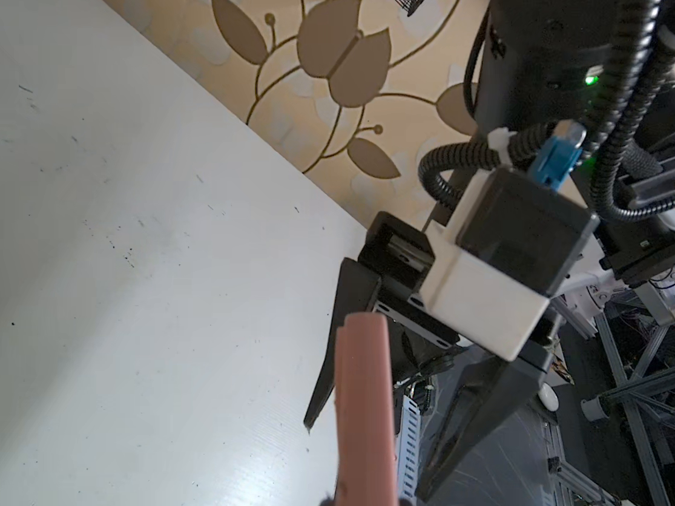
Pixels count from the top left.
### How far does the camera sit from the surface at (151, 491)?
~0.359 m

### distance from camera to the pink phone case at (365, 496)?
~0.069 m

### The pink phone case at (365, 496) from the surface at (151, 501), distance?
~0.371 m

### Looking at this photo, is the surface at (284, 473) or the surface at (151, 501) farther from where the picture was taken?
the surface at (284, 473)

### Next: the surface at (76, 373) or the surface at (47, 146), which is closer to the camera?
the surface at (76, 373)

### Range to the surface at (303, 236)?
~0.664 m

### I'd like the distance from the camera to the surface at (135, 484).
~0.354 m

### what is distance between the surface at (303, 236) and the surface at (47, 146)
~0.331 m

